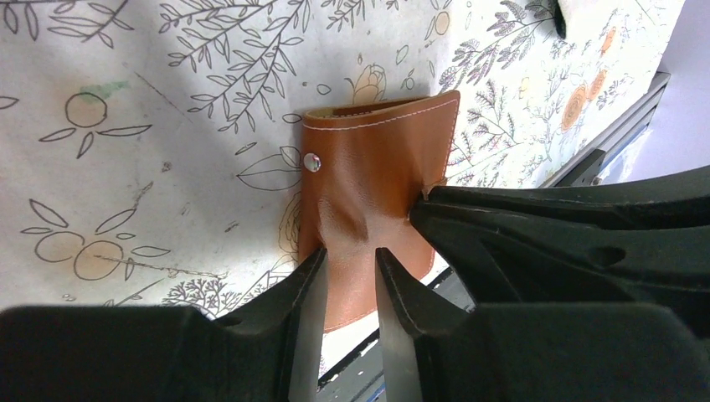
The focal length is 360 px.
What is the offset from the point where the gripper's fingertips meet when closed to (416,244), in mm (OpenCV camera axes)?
(34, 3, 42)

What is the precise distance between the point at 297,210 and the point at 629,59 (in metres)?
0.376

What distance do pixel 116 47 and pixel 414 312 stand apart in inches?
3.60

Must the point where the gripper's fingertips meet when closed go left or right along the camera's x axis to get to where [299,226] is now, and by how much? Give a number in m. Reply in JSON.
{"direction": "left", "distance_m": 0.021}

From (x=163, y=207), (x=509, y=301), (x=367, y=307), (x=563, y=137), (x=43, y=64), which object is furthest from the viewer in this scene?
(x=563, y=137)

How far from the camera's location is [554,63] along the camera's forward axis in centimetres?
23.9

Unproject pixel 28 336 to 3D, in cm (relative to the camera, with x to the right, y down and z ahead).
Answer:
(-3.0, 1.2, 3.2)

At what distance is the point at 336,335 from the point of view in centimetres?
20.2

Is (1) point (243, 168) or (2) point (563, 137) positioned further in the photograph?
(2) point (563, 137)

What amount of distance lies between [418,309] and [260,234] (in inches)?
2.95

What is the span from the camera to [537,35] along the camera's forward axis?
0.684 ft

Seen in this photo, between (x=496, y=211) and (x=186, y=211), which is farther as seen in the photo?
(x=496, y=211)

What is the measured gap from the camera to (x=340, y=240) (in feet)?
0.499

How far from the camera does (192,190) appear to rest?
0.110m

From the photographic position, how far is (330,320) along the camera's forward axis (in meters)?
0.174

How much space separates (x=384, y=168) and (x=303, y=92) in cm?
4.6

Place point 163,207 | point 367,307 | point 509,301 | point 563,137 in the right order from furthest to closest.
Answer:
point 563,137 → point 367,307 → point 509,301 → point 163,207

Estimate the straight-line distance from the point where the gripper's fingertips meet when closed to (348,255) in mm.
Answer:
10

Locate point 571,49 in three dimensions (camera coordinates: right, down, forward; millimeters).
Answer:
(149, -108, 247)

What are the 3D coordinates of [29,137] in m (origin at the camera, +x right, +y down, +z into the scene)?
(-0.073, -0.015, 0.080)

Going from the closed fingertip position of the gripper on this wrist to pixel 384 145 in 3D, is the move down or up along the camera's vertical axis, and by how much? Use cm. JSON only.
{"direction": "up", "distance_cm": 4.2}

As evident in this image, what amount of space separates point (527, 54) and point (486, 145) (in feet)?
0.186

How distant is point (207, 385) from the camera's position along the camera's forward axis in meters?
0.039

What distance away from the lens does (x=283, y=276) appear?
6.00 inches

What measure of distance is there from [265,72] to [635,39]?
0.376m

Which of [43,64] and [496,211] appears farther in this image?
[496,211]

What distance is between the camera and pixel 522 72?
215mm
